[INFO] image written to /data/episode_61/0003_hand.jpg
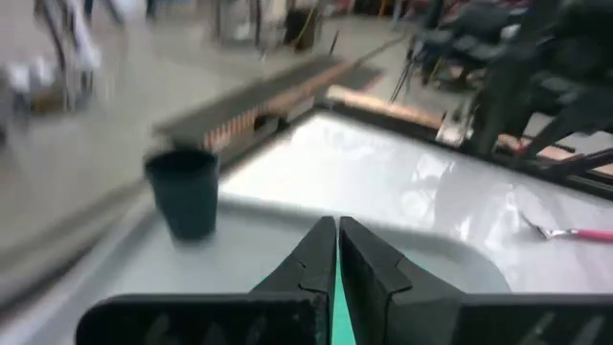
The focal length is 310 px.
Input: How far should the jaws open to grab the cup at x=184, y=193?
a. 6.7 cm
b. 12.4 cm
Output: a
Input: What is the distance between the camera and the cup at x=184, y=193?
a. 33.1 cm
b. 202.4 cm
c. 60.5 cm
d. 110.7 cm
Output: a
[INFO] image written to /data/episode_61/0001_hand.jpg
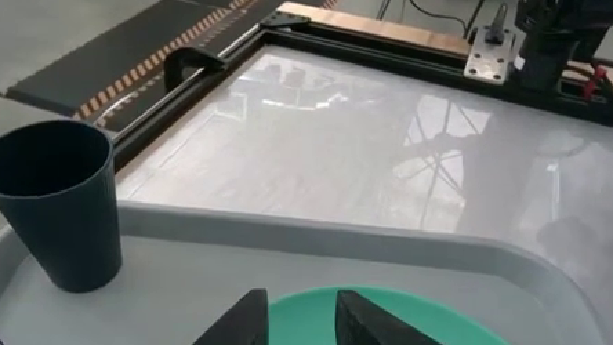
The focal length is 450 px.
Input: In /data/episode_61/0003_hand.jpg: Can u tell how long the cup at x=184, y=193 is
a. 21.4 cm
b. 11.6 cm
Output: b
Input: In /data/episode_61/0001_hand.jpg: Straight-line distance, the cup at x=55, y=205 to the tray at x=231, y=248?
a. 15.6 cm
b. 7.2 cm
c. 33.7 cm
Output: a
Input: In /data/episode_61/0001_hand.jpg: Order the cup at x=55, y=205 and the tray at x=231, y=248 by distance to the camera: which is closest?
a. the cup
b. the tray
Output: a
